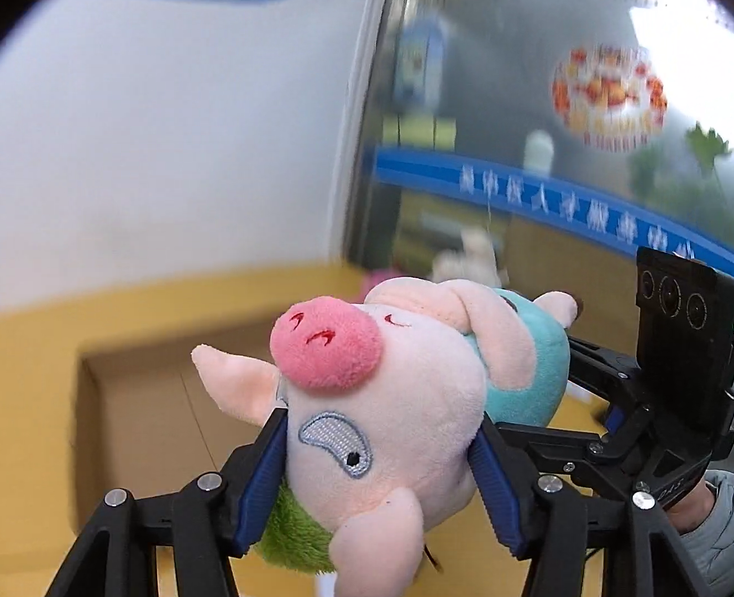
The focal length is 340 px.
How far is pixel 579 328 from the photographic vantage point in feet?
2.229

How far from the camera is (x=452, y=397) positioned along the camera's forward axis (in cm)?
10.0

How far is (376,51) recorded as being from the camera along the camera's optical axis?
0.924 meters

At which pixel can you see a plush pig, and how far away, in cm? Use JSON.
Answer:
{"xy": [378, 383], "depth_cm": 9.9}

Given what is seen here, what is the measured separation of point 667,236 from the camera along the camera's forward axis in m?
0.494

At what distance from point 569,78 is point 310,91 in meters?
0.726

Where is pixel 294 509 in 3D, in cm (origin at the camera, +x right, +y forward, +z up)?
(-2.4, 9.4, -6.8)

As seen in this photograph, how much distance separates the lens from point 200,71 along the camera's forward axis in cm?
67.2

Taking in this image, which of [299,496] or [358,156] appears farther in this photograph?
[358,156]

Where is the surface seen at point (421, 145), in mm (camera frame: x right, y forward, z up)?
(161, 956, 466)

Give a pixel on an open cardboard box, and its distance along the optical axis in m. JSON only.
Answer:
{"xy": [157, 411], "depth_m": 0.411}

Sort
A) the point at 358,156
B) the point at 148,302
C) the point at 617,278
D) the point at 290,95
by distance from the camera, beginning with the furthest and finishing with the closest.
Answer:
the point at 358,156 → the point at 290,95 → the point at 148,302 → the point at 617,278

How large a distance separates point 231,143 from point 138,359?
2.119 feet

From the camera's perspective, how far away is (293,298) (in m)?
0.875

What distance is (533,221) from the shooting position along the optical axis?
2.422 ft

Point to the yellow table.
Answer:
(8,383)

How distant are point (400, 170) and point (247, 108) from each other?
1.672ft

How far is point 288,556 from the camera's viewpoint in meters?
0.095

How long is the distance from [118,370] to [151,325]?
21.6cm

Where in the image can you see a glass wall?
(544,107)

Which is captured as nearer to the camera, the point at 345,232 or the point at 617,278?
the point at 617,278
